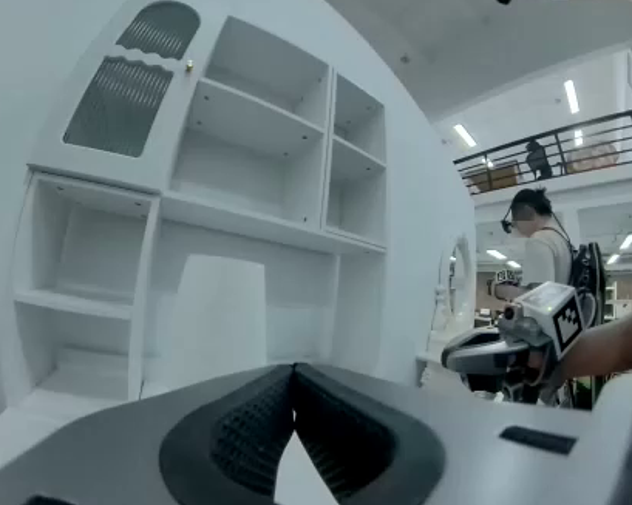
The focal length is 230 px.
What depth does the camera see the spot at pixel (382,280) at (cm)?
80.0 cm or so.
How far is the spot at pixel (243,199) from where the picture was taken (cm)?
It's roughly 75.7 cm from the lens.
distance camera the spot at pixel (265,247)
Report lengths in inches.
Roughly 31.7 in from the viewpoint.
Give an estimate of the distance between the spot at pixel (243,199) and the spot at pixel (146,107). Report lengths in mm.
That's roughly 416 mm.
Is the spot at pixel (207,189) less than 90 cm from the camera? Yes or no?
Yes
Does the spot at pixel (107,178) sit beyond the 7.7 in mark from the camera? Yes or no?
Yes
